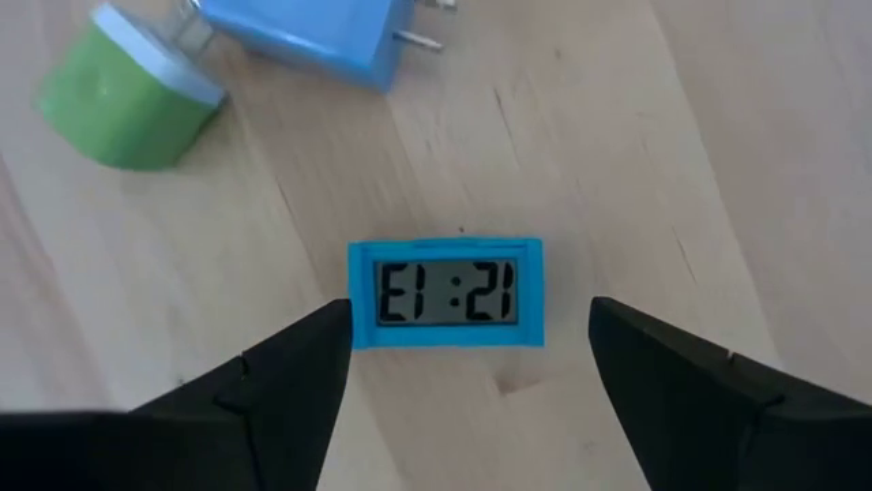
Looking through the camera, the small teal clock is about 15 cm away.
From the end effector fingertips to the blue plug it is 9 cm.
